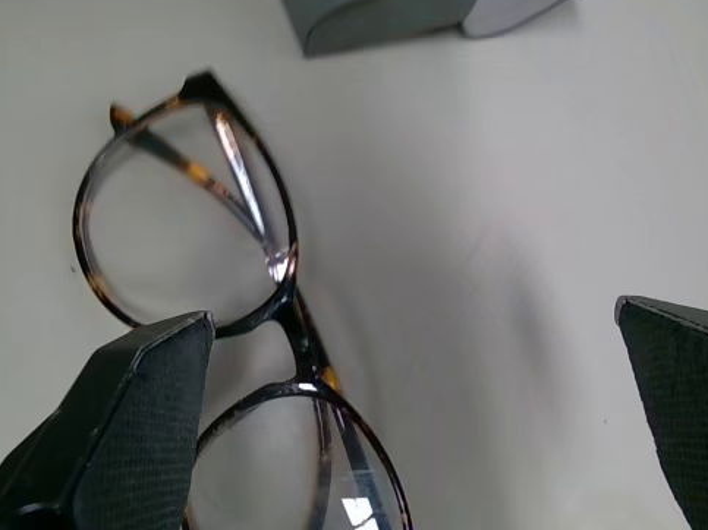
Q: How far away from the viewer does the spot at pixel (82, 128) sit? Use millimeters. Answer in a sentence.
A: The spot at pixel (82, 128) has a depth from the camera of 135 millimeters.
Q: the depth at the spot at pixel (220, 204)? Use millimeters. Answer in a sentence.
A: The spot at pixel (220, 204) appears at a camera distance of 145 millimeters.
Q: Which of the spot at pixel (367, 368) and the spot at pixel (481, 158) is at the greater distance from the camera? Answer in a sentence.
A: Depth comparison of the spot at pixel (367, 368) and the spot at pixel (481, 158): the farther is the spot at pixel (481, 158).
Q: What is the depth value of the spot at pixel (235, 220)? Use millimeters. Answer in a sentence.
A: The depth of the spot at pixel (235, 220) is 146 millimeters.
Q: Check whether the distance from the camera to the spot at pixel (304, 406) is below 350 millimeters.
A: yes
